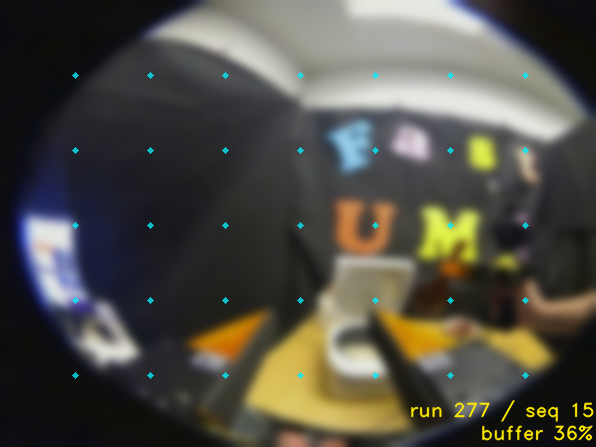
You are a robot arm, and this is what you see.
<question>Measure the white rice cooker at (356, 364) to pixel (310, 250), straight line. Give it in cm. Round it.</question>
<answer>~77 cm</answer>
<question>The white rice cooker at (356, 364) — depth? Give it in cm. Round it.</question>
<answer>~28 cm</answer>
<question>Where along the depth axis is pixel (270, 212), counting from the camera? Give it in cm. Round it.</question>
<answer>~98 cm</answer>
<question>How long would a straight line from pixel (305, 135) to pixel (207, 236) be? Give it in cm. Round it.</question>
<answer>~85 cm</answer>
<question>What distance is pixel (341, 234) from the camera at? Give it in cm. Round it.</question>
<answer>~100 cm</answer>
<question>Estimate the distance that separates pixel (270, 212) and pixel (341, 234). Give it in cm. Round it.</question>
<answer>~38 cm</answer>
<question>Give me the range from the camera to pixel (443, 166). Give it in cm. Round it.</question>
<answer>~80 cm</answer>
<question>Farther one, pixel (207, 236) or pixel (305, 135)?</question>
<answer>pixel (305, 135)</answer>
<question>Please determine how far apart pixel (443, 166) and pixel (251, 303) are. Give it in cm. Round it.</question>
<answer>~128 cm</answer>
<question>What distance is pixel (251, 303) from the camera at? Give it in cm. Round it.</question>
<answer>~89 cm</answer>
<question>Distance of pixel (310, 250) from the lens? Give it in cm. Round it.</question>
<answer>~104 cm</answer>
